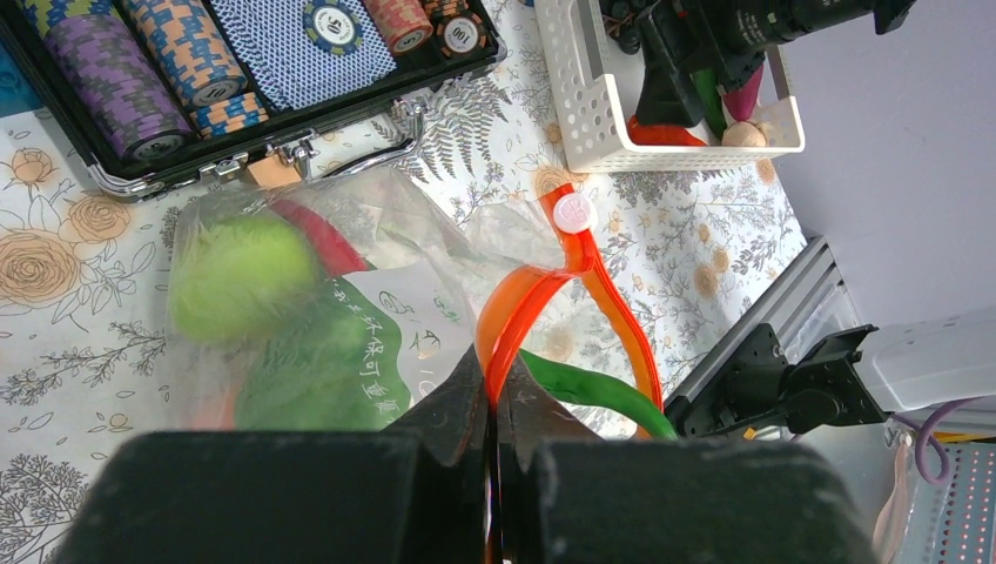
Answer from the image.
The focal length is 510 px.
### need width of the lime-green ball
3.0 inches

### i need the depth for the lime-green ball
10.2 inches

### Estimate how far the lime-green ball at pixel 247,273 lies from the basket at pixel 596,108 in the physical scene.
11.7 inches

